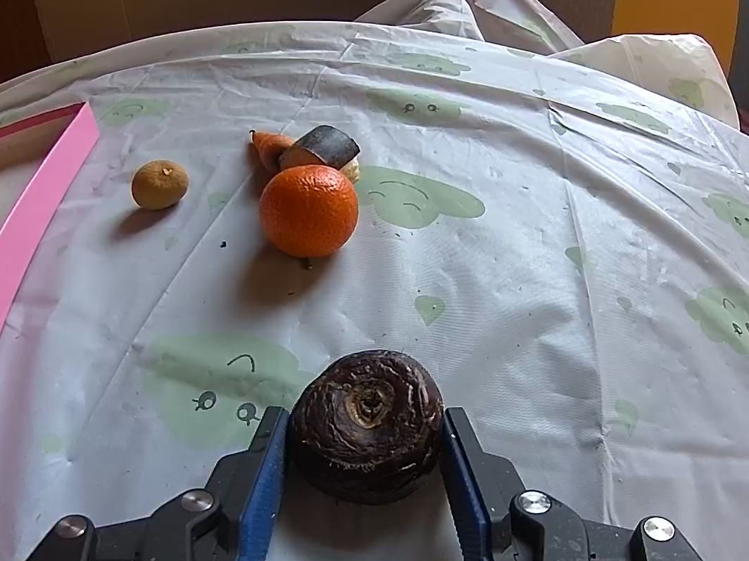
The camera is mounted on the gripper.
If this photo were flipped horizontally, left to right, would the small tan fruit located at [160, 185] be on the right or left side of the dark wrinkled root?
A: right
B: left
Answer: A
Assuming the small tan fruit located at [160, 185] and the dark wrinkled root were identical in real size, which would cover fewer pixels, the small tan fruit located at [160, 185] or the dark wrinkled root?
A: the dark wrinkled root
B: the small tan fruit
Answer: B
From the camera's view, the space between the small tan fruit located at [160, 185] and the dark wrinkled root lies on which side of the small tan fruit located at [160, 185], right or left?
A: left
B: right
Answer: B
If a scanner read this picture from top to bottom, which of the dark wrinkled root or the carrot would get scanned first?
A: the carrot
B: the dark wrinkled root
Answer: A
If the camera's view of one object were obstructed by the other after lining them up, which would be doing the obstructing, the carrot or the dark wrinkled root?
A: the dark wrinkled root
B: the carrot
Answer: A
